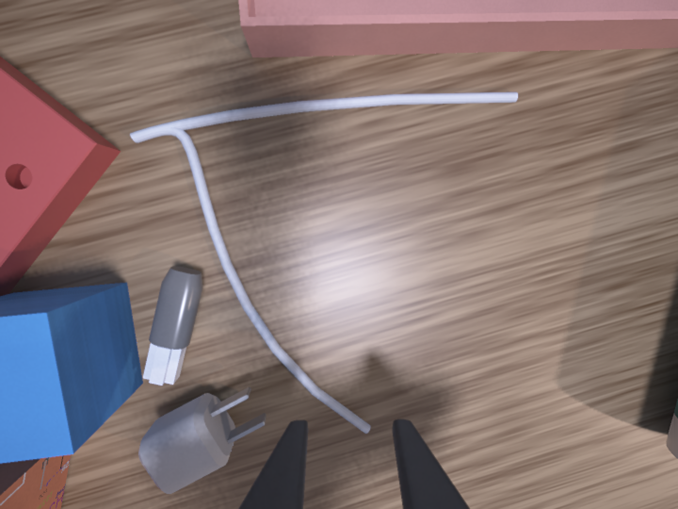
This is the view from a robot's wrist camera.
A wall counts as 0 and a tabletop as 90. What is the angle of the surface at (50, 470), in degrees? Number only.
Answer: 0
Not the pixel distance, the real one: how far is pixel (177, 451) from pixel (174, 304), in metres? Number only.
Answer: 0.05
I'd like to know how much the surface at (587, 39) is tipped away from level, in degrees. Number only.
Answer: 90
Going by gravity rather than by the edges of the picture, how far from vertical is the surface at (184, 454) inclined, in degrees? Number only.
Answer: 90
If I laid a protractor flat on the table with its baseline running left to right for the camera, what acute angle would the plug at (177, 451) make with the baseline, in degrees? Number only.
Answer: 27
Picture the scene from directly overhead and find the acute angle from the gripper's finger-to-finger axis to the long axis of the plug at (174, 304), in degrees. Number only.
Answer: 75
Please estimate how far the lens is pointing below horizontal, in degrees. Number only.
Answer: 82
